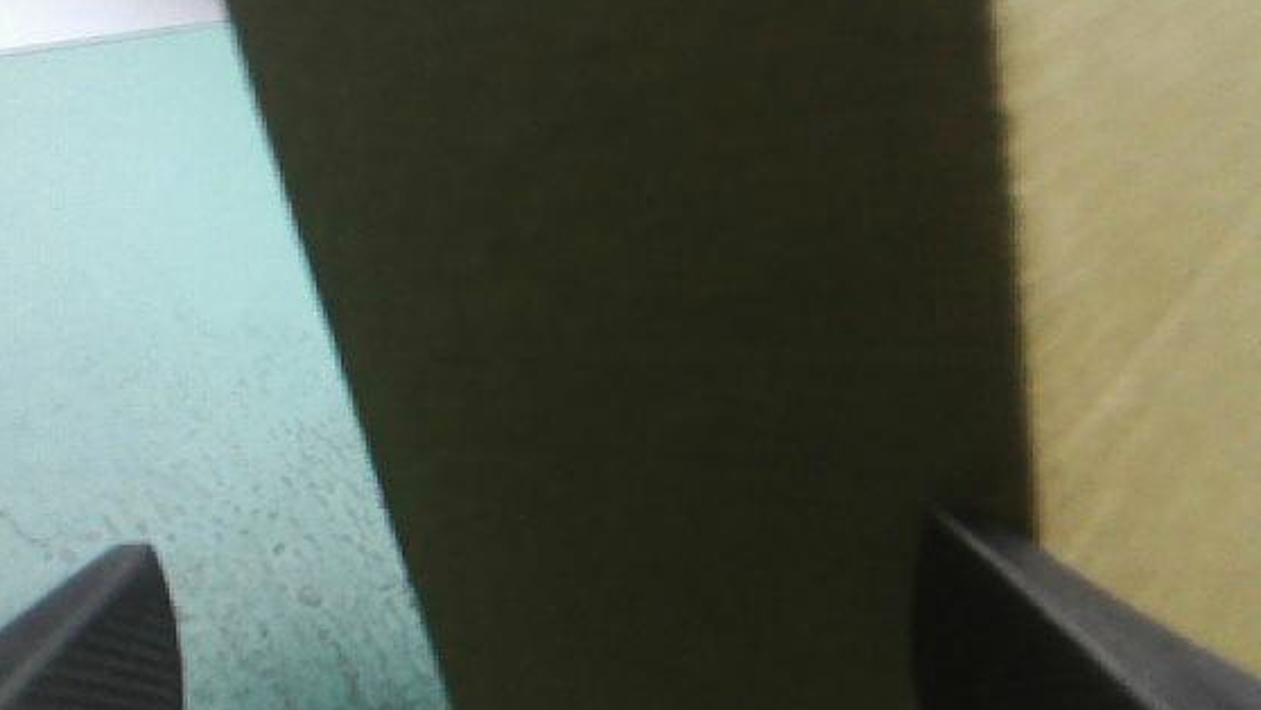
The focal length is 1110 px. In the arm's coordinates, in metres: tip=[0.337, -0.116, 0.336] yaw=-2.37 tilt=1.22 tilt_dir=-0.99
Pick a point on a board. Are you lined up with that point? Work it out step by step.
Board: at (651, 279)
Where the gripper would land if lowered straight down: below the picture
Gap right in the picture: about 0.002 m
Gap up in the picture: about 0.028 m
Picture right, in the arm's axes = (cos(yaw), sin(yaw)) = (cos(-2.37), sin(-2.37)) = (-0.717, -0.697)
Picture up, in the arm's axes = (-sin(yaw), cos(yaw)) = (0.697, -0.717)
Move = gap right * picture right + gap up * picture up = 0.002 * (-0.717, -0.697) + 0.028 * (0.697, -0.717) = (0.018, -0.021) m
New position = tip + move = (0.337, -0.116) + (0.018, -0.021) = (0.355, -0.137) m
Distance to move = sqrt(0.018^2 + (-0.021)^2) = 0.028 m
Lined up (within 0.02 m)? 0.028 >= 0.02, so no
